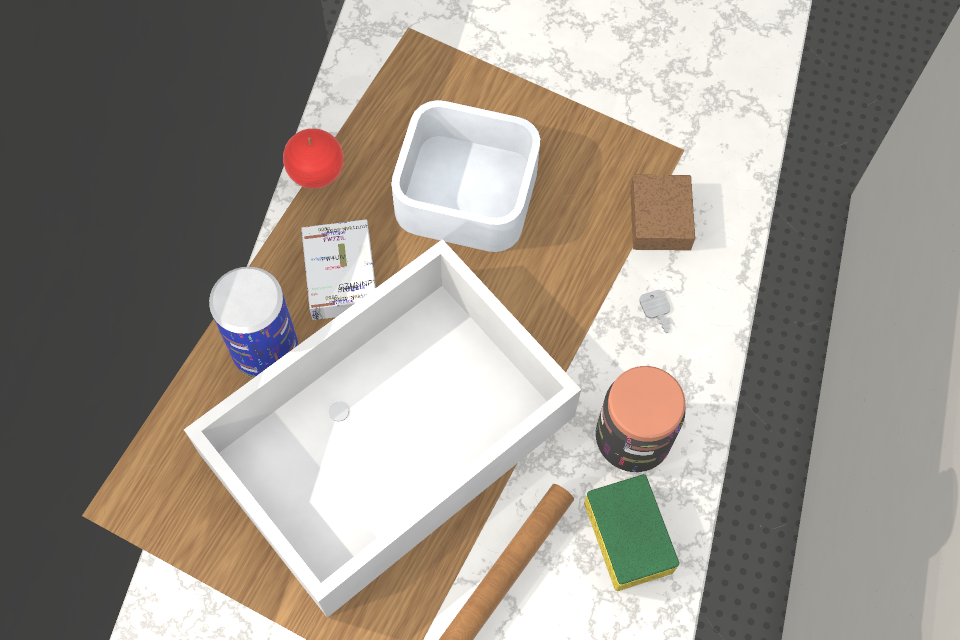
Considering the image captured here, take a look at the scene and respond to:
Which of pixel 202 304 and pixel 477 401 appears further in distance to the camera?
pixel 202 304

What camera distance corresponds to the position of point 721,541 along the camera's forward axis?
6.897 feet

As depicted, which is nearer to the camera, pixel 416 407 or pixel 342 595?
pixel 342 595

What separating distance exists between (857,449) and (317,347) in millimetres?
980

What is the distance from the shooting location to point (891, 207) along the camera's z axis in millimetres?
1989

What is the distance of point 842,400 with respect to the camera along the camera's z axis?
79.15 inches

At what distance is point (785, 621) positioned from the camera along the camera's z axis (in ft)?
6.70

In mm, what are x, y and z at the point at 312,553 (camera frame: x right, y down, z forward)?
(-154, 215, 1153)

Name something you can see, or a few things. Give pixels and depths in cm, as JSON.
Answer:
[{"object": "sponge", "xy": [631, 532], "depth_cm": 113.0}, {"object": "box", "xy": [662, 212], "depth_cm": 127.0}]

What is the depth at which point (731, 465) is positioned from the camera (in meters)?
2.15

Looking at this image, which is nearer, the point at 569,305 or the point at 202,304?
the point at 569,305

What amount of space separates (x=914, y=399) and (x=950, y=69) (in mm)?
534

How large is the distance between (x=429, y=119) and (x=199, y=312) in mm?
802

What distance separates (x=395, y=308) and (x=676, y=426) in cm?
30.1

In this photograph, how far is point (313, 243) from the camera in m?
1.25

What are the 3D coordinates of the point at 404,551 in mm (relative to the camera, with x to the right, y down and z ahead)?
(-69, 212, 1146)

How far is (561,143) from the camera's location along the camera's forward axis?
133.4 cm

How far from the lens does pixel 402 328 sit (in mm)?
1244
